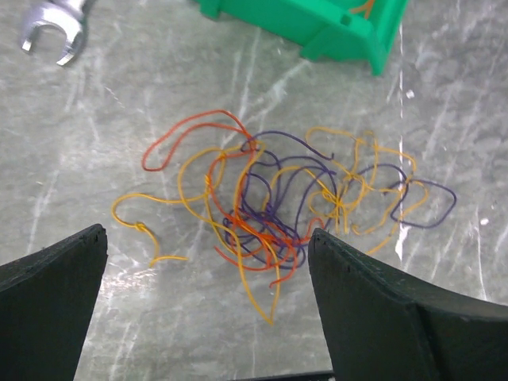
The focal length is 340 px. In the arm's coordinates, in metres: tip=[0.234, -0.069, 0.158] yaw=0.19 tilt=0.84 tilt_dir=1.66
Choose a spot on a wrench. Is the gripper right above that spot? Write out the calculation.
Wrench: pixel (69, 19)
Going straight down, the gripper lands at: (195, 204)
Gap right in the image ≈ -0.101 m
Gap up in the image ≈ 0.147 m
Image right, in the arm's axes = (cos(yaw), sin(yaw)) = (cos(0.19), sin(0.19)) = (0.982, 0.189)
Image up, in the arm's axes = (-sin(yaw), cos(yaw)) = (-0.189, 0.982)
Move = gap right * image right + gap up * image up = -0.101 * (0.982, 0.189) + 0.147 * (-0.189, 0.982) = (-0.127, 0.125) m
Goal = tip + move = (0.234, -0.069) + (-0.127, 0.125) = (0.107, 0.056) m
Length of the move = sqrt((-0.127)^2 + 0.125^2) = 0.178 m
Lined up (within 0.02 m)? 0.178 >= 0.02, so no
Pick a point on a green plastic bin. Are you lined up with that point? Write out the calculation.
Green plastic bin: pixel (332, 31)
Going straight down, the gripper lands at: (195, 204)
Gap right in the image ≈ 0.091 m
Gap up in the image ≈ 0.125 m
Image right, in the arm's axes = (cos(yaw), sin(yaw)) = (cos(0.19), sin(0.19)) = (0.982, 0.189)
Image up, in the arm's axes = (-sin(yaw), cos(yaw)) = (-0.189, 0.982)
Move = gap right * image right + gap up * image up = 0.091 * (0.982, 0.189) + 0.125 * (-0.189, 0.982) = (0.066, 0.140) m
Goal = tip + move = (0.234, -0.069) + (0.066, 0.140) = (0.300, 0.071) m
Length of the move = sqrt(0.066^2 + 0.140^2) = 0.155 m
Lined up (within 0.02 m)? 0.155 >= 0.02, so no
